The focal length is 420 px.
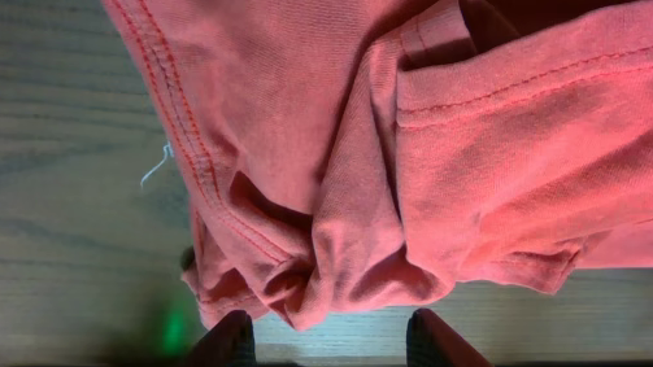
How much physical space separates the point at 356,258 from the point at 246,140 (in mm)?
65

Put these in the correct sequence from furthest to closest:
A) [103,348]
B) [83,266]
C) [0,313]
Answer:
[103,348], [0,313], [83,266]

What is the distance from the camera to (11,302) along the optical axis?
23.8 centimetres

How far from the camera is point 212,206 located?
0.166 m

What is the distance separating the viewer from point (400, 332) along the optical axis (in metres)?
0.281

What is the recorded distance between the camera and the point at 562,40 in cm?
12.7

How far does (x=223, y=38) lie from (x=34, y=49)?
6.7 cm

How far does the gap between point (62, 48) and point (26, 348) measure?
224mm

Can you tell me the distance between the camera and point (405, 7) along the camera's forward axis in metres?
0.129

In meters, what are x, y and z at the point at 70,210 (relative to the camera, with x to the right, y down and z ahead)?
(-0.117, 0.013, 0.193)

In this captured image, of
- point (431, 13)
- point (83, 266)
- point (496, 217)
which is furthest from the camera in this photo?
point (83, 266)

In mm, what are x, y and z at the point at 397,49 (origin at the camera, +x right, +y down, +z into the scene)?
(22, -41, 130)

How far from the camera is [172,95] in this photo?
144mm

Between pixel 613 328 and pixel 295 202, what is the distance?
267 millimetres

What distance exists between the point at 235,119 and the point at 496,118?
0.292 ft

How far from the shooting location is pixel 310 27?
13.1 cm

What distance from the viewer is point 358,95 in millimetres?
139

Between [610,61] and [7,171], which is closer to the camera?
[610,61]

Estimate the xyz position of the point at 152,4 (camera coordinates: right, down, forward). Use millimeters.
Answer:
(-52, -54, 126)

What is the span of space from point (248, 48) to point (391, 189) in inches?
2.76

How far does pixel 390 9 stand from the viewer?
0.423 ft

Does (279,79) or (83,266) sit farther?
(83,266)

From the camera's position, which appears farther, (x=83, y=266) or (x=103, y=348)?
(x=103, y=348)
